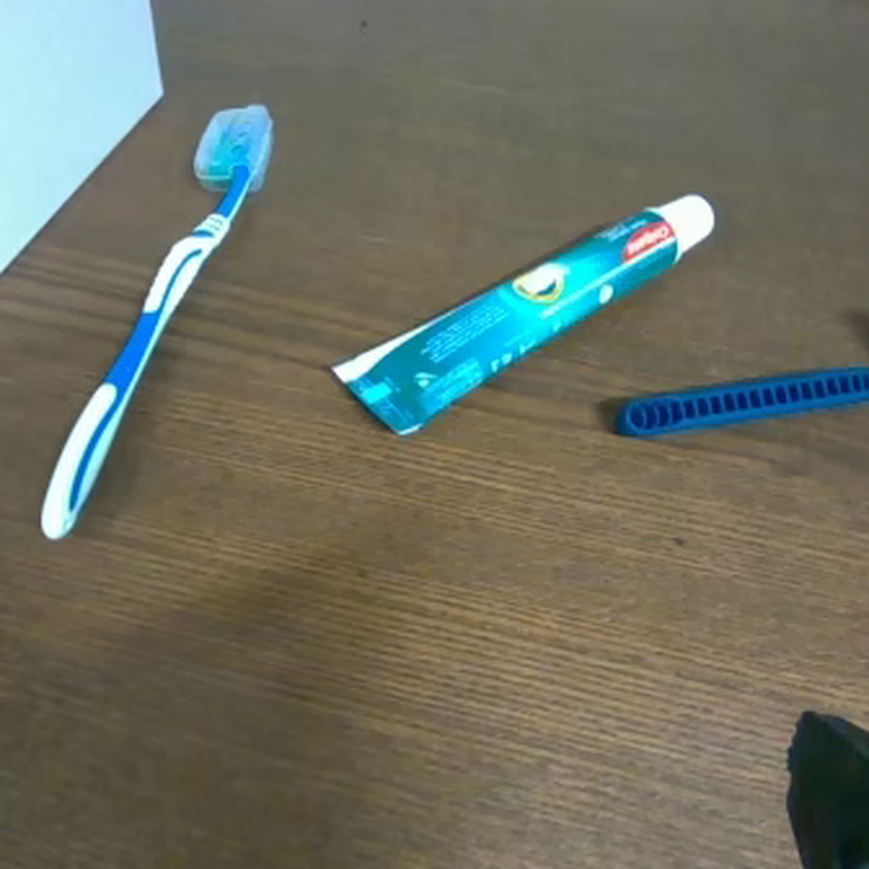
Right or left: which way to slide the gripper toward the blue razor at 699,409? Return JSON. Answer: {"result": "right"}
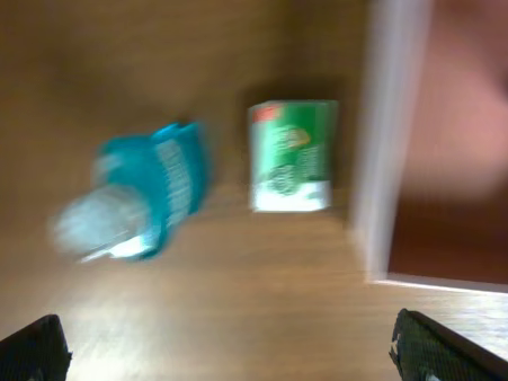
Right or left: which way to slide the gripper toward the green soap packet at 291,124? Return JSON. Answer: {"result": "right"}
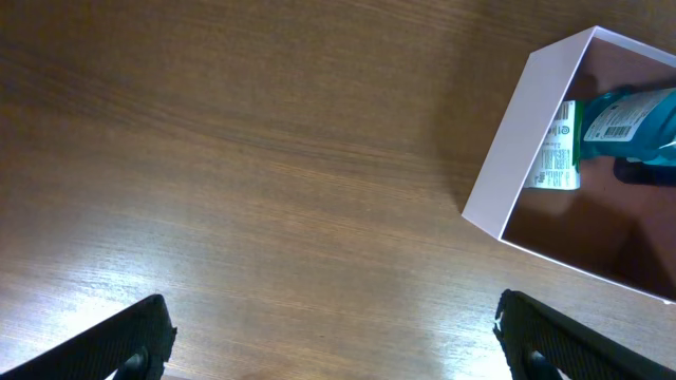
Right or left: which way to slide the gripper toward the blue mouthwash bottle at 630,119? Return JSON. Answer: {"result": "right"}
